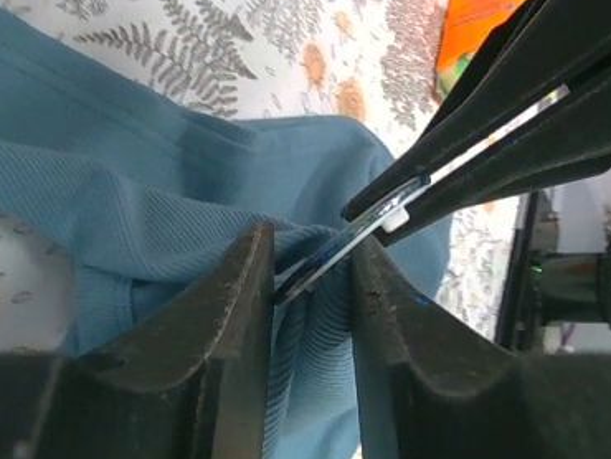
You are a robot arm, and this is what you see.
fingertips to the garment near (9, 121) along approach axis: 5.9 cm
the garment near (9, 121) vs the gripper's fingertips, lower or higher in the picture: higher
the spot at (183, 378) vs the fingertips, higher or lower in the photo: lower
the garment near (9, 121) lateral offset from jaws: left: 9.7 cm
